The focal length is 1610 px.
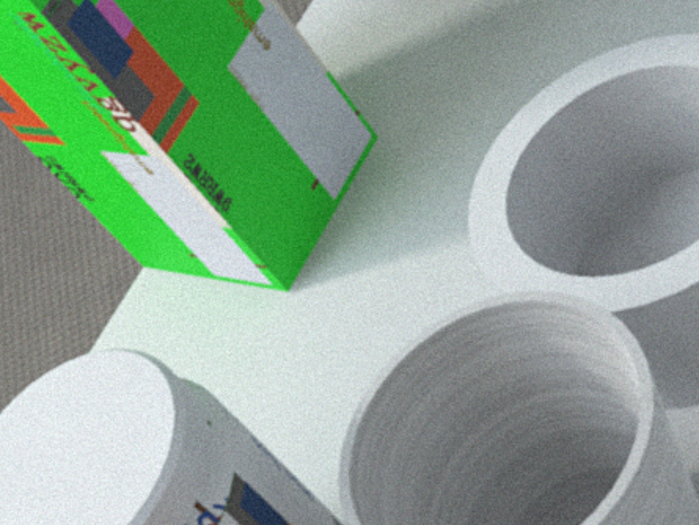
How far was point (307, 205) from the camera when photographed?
57.3cm

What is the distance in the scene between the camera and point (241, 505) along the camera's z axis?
40.1 cm

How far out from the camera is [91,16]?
1.611ft

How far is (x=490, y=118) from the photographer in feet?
1.882

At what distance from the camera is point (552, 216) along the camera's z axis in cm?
49.7

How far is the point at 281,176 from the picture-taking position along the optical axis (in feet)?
1.843

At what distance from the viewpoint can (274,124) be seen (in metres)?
0.556

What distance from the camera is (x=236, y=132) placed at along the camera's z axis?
54.3 cm
